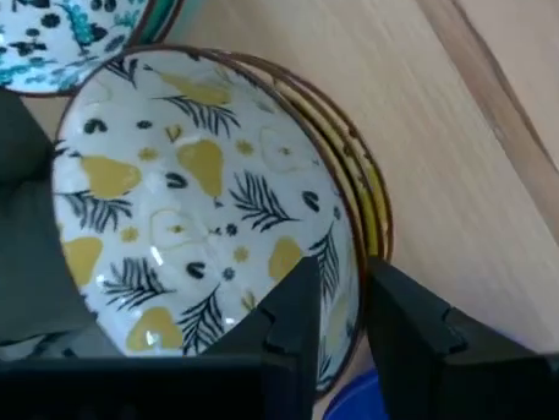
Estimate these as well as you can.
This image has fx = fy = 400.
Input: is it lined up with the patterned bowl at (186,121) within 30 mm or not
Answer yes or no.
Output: No
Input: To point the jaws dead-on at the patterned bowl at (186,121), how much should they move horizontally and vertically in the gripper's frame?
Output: Left: 49 mm; up: 36 mm
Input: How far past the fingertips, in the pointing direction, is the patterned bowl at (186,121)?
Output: 31 mm
